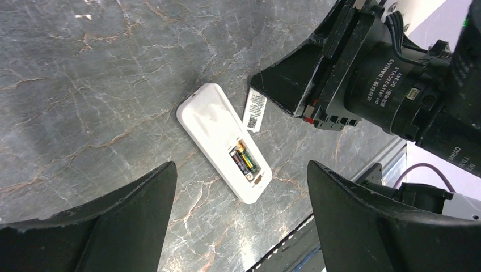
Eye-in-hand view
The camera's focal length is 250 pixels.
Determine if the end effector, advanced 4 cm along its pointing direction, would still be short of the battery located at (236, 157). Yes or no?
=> Yes.
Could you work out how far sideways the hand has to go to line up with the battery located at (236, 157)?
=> Left by 0.6 cm.
